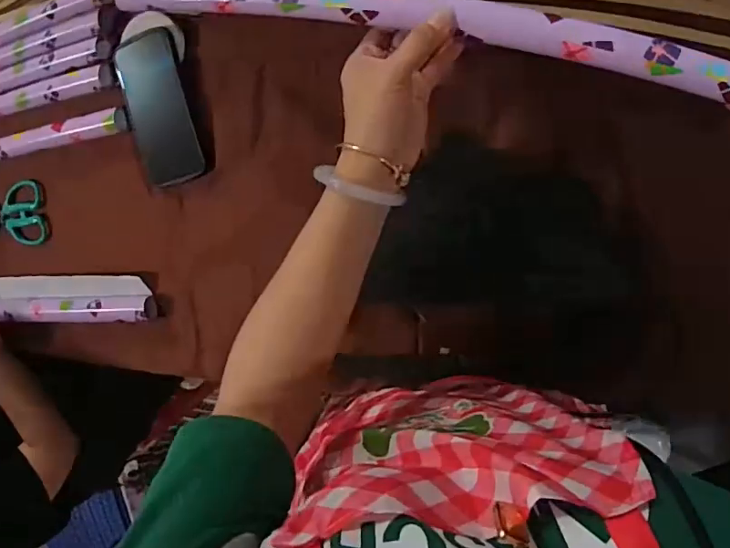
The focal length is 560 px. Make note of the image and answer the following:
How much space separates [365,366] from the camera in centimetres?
59.7

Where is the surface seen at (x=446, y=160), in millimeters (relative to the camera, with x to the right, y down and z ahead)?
(75, -106, 514)

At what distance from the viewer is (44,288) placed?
0.677 m

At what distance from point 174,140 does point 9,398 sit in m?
0.501

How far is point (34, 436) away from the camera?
71.7 centimetres

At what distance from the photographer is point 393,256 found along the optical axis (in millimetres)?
555

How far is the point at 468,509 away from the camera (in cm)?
26.9

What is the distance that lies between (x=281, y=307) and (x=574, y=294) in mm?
335

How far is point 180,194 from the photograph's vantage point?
59.3 cm

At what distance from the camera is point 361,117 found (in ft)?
1.177

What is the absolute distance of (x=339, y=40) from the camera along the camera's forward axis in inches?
19.89

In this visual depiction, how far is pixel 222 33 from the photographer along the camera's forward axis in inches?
20.92

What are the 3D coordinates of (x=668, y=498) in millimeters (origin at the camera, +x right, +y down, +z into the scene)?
(152, 116, 238)

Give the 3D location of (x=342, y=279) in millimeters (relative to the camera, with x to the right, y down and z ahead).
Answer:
(-15, 4, 379)

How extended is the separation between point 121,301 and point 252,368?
1.100ft
